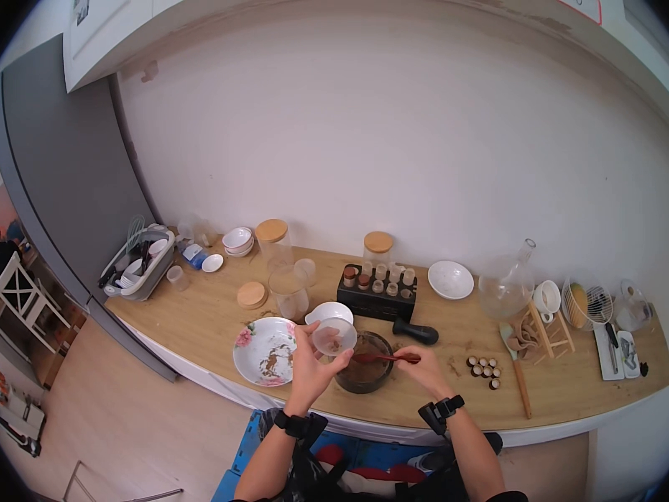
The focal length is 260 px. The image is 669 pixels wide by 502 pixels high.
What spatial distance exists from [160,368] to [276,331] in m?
1.044

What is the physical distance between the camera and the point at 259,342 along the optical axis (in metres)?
0.651

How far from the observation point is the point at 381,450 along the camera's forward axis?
85.7cm

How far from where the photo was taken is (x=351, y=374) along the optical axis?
508 millimetres

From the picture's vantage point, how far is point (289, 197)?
0.834 metres

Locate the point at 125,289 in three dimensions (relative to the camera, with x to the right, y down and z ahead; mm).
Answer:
(-708, 128, 651)

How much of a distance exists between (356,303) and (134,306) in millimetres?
831

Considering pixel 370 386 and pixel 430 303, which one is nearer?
pixel 370 386

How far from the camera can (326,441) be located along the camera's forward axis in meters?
0.925

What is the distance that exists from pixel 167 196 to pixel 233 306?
21.50 inches

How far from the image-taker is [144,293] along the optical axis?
2.442 ft

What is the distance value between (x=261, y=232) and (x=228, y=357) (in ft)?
1.229

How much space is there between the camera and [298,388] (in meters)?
0.357

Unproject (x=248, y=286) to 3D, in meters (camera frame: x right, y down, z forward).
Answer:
(-0.268, 0.112, 0.771)

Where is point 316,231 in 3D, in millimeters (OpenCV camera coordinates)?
(-60, -65, 861)

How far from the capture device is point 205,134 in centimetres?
73.2

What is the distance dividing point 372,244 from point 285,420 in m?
0.531

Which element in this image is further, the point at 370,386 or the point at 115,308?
the point at 115,308

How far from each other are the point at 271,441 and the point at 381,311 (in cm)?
45.3

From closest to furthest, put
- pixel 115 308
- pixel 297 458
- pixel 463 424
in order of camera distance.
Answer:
pixel 463 424 → pixel 297 458 → pixel 115 308

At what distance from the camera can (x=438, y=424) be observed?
14.60 inches

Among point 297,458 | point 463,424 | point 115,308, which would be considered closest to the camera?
point 463,424
